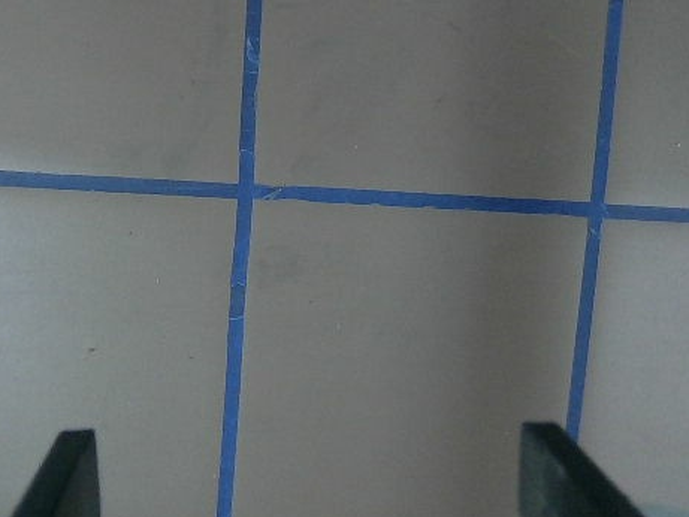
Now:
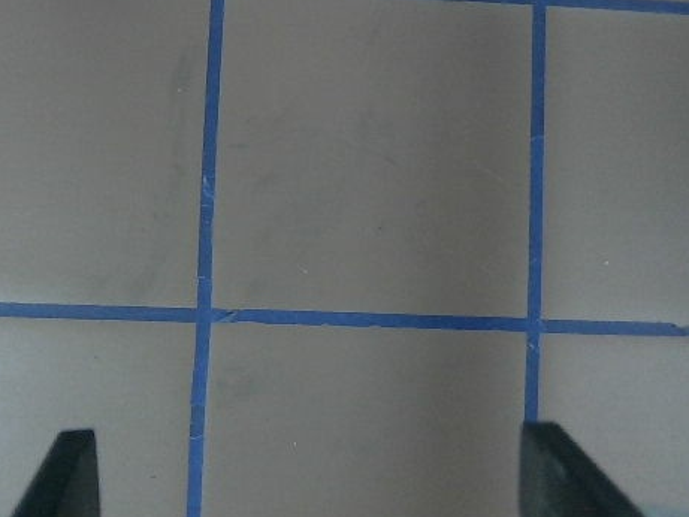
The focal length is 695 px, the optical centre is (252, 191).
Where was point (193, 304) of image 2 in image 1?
[235, 178]
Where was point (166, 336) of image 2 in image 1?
[205, 213]
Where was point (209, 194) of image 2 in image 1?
[254, 59]
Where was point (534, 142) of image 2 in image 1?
[612, 10]
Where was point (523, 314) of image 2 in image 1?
[586, 198]
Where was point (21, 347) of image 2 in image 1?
[50, 220]
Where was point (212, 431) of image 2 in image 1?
[253, 311]
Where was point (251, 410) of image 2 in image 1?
[294, 291]
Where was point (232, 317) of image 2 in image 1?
[276, 194]
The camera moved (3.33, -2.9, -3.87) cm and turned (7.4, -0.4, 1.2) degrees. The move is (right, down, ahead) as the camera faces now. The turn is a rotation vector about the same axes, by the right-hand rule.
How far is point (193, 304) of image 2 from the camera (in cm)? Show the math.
Same point in image 1: (235, 178)
Lens distortion: small
Corrected for the turn = (235, 178) rotated by (-7.4, 0.4, -1.2) degrees = (240, 268)
Parallax in x = 240 - 193 = 47 px
Pixels from centre = 240 - 252 = -12 px
Depth = (focal length * move right - pixels from centre * move ahead) / parallax = (695 * 3.33 - (-12) * (-3.87)) / 47 = (2314.35 - 46.44) / 47 = 2267.91 / 47 = 48.3 cm
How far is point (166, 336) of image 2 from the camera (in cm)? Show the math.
Same point in image 1: (205, 213)
Lens distortion: small
Corrected for the turn = (205, 213) rotated by (-7.4, 0.4, -1.2) degrees = (211, 305)
Parallax in x = 211 - 166 = 45 px
Pixels from centre = 211 - 252 = -41 px
Depth = (focal length * move right - pixels from centre * move ahead) / parallax = (695 * 3.33 - (-41) * (-3.87)) / 45 = (2314.35 - 158.67) / 45 = 2155.68 / 45 = 47.9 cm
